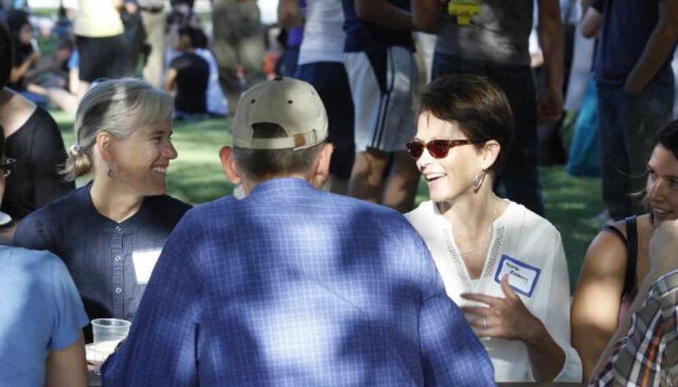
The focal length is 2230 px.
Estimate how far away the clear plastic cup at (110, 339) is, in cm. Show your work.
Edges: (101, 318), (101, 362)
Real size ≈ 11.8 cm
Apparent size = 362 − 318 = 44 px
Depth = focal length × real size ÷ apparent size = 2230 × 11.8 ÷ 44 = 598.0 cm
